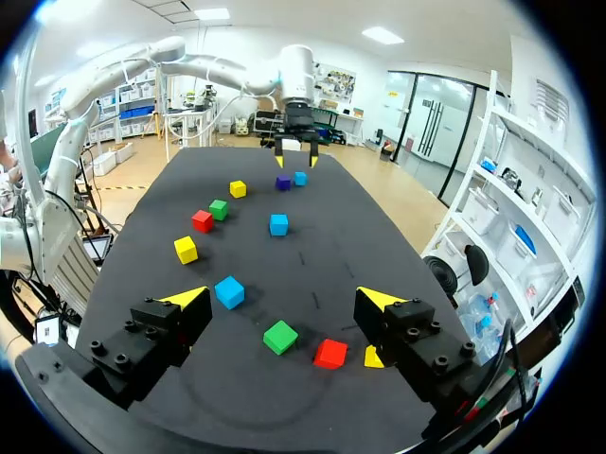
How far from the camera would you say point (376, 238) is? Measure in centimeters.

Point (376, 238) sits about 43.9 centimeters away.

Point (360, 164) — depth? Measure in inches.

About 128.7 inches.

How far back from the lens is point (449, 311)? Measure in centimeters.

The depth is 27.9 centimeters.

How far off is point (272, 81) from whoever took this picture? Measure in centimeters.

About 47.3 centimeters from the camera.

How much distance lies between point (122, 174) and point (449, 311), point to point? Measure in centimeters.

Estimated: 313.2 centimeters.

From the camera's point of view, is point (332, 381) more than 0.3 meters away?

no

